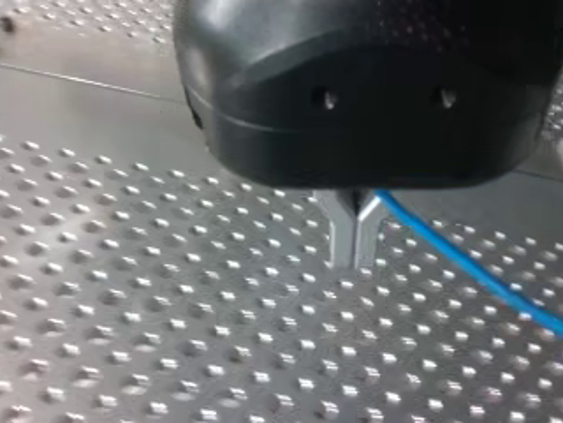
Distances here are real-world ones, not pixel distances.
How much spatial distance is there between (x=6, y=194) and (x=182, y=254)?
0.10m

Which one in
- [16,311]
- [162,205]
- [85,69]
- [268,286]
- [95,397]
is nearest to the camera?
[95,397]

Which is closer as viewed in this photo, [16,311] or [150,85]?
[16,311]

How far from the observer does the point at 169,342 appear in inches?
9.43

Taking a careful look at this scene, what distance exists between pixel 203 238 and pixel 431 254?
13.0 centimetres

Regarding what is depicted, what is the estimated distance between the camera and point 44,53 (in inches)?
14.68

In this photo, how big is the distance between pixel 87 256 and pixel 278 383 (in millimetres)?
111

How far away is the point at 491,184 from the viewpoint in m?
0.36

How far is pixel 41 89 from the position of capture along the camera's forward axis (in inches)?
13.64

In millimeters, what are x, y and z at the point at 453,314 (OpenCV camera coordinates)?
(90, 54, 276)

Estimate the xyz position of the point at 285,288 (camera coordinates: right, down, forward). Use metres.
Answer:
(0.002, 0.039, 0.272)

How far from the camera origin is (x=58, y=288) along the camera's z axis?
250 millimetres

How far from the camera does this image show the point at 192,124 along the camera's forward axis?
349 mm

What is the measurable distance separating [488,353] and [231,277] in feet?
0.44

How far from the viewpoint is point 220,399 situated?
0.738ft

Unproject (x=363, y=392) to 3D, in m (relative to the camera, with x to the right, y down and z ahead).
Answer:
(0.037, 0.081, 0.237)

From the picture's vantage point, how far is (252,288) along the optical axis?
268 mm

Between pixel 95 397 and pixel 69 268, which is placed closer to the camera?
pixel 95 397

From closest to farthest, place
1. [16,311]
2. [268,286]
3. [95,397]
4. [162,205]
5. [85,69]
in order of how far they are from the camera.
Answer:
1. [95,397]
2. [16,311]
3. [268,286]
4. [162,205]
5. [85,69]

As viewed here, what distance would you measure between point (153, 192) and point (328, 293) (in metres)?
0.11

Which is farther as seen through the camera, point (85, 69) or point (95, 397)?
point (85, 69)

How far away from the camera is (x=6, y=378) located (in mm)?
218
